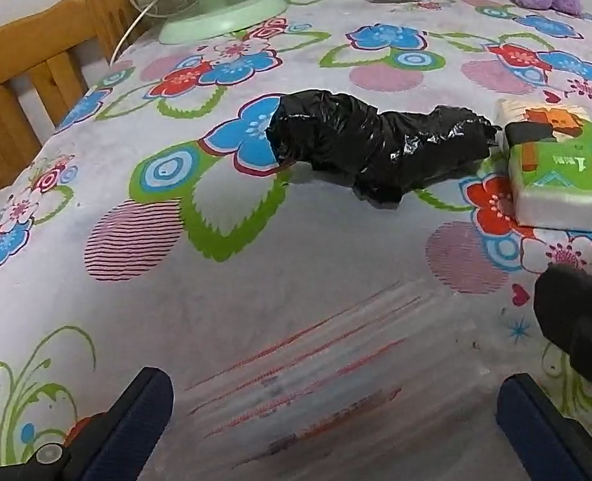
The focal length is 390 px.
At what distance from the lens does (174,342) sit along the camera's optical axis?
139 millimetres

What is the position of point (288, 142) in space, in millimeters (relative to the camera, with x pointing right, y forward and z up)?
(-4, 160, 41)

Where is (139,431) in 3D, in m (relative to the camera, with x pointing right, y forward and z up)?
(-0.042, 0.089, -0.049)

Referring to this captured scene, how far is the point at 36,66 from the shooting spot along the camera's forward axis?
1.750 ft

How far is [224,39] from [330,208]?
317mm

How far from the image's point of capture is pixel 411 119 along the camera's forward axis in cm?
16.5

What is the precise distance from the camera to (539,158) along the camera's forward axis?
0.140 metres

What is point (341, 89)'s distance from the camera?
254 millimetres

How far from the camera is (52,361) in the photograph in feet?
0.461

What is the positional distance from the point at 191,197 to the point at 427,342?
0.135 meters

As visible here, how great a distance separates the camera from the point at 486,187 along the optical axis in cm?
16.8

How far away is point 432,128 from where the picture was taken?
16.0 cm

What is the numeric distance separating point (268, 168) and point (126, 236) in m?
0.081

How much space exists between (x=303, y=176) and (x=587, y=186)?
13.2cm

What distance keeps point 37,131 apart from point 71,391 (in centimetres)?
73.1

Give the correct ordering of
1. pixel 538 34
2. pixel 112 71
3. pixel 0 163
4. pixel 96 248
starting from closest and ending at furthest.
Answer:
1. pixel 96 248
2. pixel 538 34
3. pixel 112 71
4. pixel 0 163

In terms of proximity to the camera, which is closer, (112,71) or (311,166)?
(311,166)

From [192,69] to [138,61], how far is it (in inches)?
4.89

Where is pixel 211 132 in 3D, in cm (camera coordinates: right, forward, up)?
(-5.4, 24.1, 6.9)

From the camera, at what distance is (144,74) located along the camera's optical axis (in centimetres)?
35.9

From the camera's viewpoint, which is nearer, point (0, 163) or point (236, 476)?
point (236, 476)

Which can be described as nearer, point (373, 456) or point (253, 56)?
point (373, 456)

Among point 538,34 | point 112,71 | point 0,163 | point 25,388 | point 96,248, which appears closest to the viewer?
point 25,388
